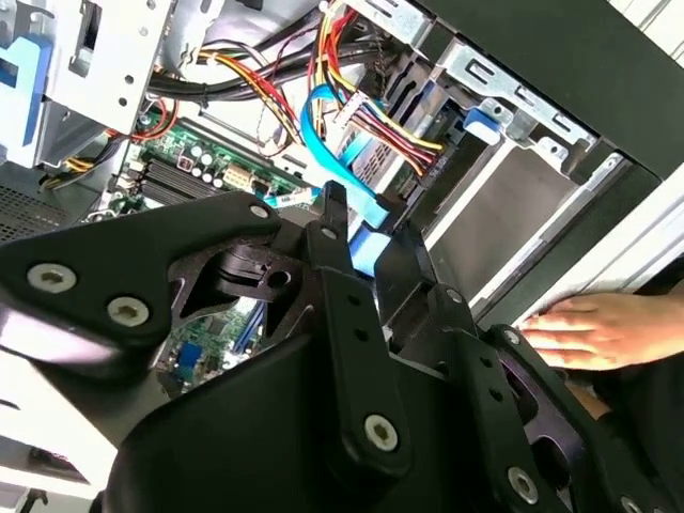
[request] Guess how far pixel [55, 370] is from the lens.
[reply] 6 centimeters
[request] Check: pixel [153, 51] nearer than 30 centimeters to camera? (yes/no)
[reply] yes
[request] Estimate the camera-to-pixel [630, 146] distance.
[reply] 19 centimeters
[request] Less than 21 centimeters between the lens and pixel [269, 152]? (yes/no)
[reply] no
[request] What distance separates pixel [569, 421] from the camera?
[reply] 9 centimeters
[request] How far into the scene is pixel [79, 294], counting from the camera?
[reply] 6 centimeters
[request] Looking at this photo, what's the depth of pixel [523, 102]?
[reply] 18 centimeters
